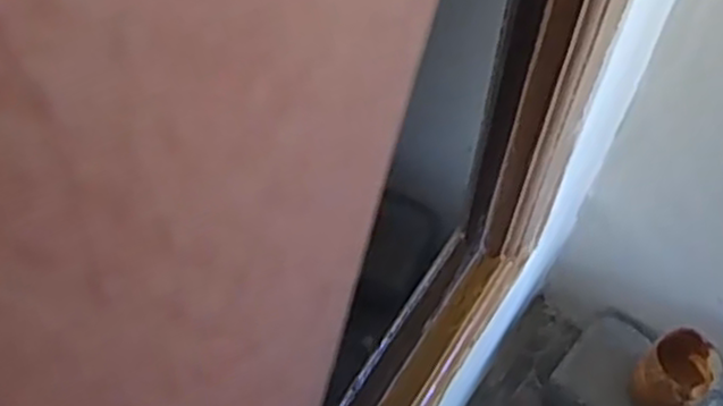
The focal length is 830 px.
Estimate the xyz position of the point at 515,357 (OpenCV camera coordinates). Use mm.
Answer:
(167, 167, 885)

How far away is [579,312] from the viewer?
2.918 feet

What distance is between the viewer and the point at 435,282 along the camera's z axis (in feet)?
1.872

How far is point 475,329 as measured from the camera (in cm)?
57.7

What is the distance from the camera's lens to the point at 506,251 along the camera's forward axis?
57.8 cm

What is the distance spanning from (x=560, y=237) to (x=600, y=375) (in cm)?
14.4

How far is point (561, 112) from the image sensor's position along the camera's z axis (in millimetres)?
452

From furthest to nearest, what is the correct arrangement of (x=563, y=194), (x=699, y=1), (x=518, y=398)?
(x=518, y=398)
(x=563, y=194)
(x=699, y=1)

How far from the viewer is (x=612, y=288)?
2.760ft

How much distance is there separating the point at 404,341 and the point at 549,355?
1.260 feet

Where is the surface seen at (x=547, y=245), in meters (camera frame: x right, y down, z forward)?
(0.184, 0.042, 0.812)

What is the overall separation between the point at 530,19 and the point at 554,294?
1.789 ft

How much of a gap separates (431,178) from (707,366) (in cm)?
33.4

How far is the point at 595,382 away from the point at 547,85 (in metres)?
0.468

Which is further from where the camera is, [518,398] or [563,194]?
[518,398]

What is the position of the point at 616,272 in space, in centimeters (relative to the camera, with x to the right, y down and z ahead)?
(25.5, 7.0, 82.0)

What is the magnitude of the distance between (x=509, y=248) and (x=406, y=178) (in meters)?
0.348

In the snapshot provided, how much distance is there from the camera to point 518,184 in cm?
50.2

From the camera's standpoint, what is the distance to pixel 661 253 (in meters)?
0.757

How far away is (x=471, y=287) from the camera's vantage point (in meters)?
0.569

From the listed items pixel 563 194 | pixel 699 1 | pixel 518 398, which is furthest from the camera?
pixel 518 398

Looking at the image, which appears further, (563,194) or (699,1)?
(563,194)

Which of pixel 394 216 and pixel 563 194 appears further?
pixel 394 216
